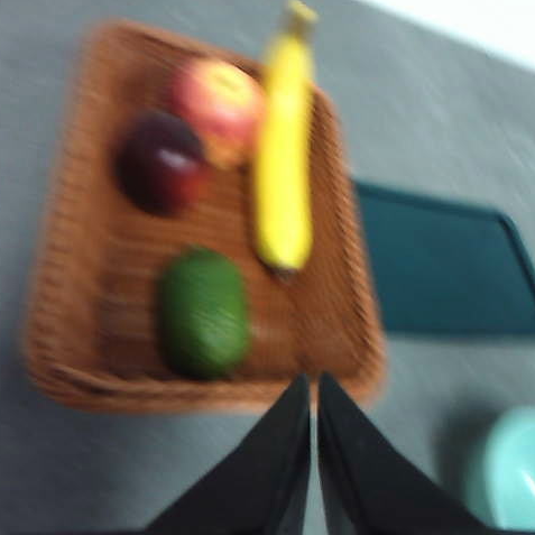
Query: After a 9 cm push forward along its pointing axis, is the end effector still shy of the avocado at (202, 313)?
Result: Yep.
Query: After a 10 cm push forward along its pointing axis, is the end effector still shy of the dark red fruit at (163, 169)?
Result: Yep.
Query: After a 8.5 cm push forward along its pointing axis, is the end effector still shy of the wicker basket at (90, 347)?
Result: Yep.
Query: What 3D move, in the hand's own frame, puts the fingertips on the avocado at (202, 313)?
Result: Left: 6.3 cm, down: 5.1 cm, forward: 14.8 cm.
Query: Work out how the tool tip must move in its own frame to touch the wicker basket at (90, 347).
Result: Left: 12.9 cm, down: 7.4 cm, forward: 15.3 cm.
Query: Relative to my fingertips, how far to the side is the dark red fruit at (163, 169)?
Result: Left: 9.7 cm.
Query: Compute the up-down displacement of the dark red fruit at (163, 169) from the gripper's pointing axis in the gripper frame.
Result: Up: 1.5 cm.
